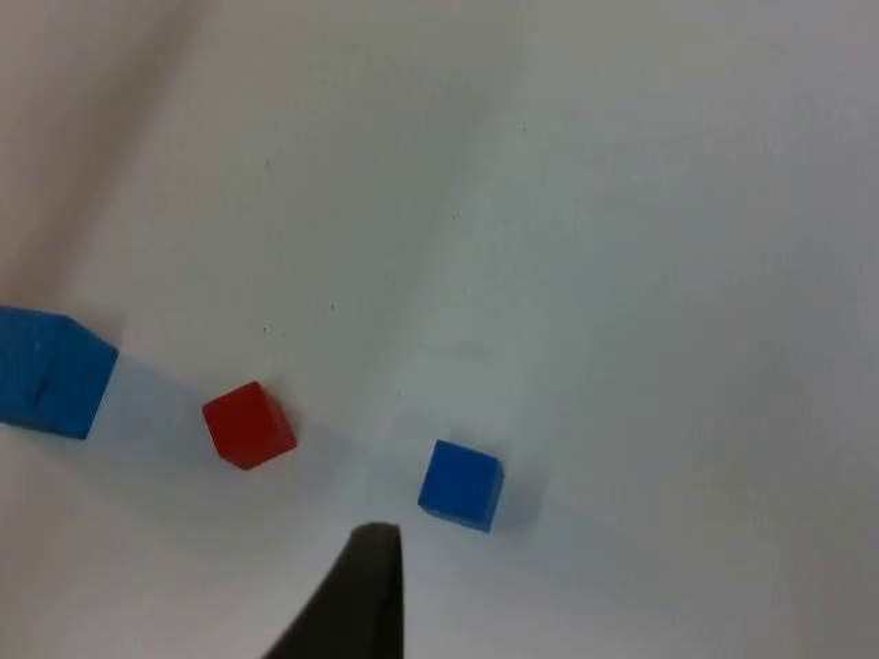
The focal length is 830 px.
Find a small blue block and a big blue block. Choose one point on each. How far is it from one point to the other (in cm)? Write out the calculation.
Small blue block: pixel (462, 486), depth ≈ 34.9 cm
Big blue block: pixel (56, 367), depth ≈ 38.3 cm
Offset in the image plane ≈ 18.9 cm
Depth offset = 38.3 − 34.9 = 3.4 cm
Distance = √(offset in the image plane² + depth offset²) = √(18.9² + 3.4²) = 19.2 cm
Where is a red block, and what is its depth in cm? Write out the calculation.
Pixel: (252, 433)
Edges: (231, 391), (264, 460)
Span in pixels = √((264 − 231)² + (460 − 391)²) = 76 px
Actual span ≈ 3.6 cm
Distance = focal length × actual span / span in pixels = 830 × 3.6 / 76 = 39.3 cm
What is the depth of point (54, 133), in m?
0.488
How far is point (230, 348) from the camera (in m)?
0.422
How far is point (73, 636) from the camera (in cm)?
38.1
